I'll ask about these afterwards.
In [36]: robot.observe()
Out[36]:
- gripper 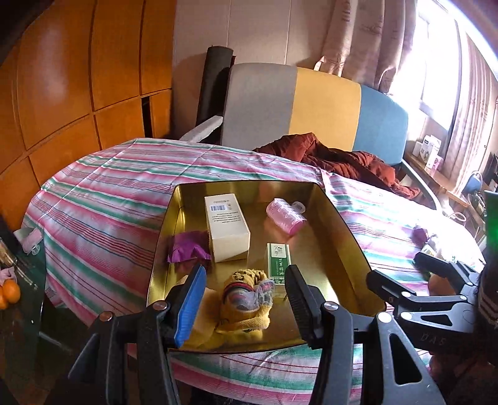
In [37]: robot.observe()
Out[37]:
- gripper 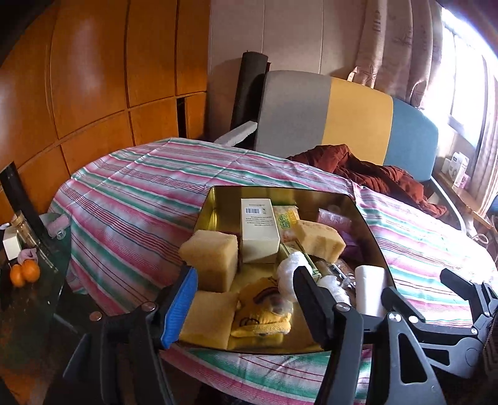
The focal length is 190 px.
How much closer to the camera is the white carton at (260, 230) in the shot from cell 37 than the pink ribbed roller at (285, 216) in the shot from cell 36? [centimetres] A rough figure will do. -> 5 cm.
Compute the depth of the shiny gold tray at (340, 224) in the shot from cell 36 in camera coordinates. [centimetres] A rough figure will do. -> 29 cm.
